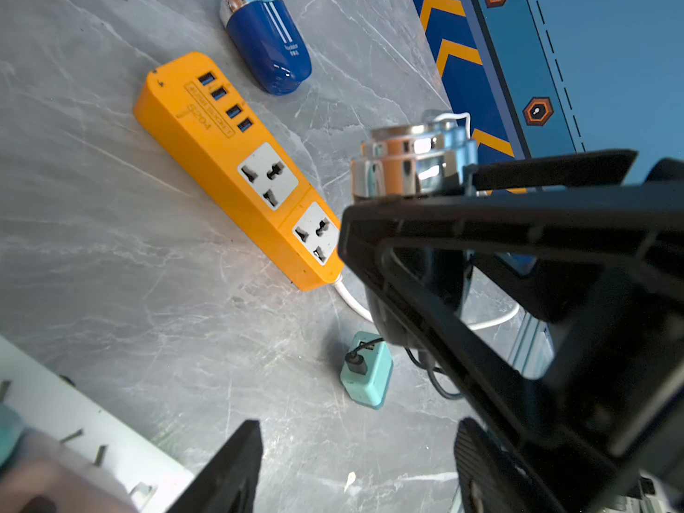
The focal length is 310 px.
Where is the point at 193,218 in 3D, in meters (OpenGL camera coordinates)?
(-0.093, 0.023, -0.206)

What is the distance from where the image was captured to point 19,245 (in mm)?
152

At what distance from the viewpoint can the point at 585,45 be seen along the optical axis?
1.514 ft

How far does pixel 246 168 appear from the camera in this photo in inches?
8.08

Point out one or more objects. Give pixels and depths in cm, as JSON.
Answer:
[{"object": "teal charger", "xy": [366, 370], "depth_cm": 24.2}, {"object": "shaver", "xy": [409, 162], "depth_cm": 8.3}]

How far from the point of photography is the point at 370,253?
8.6 cm

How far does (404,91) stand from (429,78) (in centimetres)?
9.7

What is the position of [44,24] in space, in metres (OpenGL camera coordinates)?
(-0.156, 0.115, -0.176)

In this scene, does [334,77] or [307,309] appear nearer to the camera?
[307,309]

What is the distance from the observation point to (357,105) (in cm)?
35.1

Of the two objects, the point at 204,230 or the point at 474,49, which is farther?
the point at 474,49

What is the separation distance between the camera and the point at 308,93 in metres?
0.301

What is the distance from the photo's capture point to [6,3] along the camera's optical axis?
168 mm

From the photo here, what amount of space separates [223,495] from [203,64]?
213mm

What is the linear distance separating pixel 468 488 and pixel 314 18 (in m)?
0.390

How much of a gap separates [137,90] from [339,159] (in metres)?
0.165

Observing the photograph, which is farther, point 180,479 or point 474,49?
point 474,49

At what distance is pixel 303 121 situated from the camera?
0.289 m
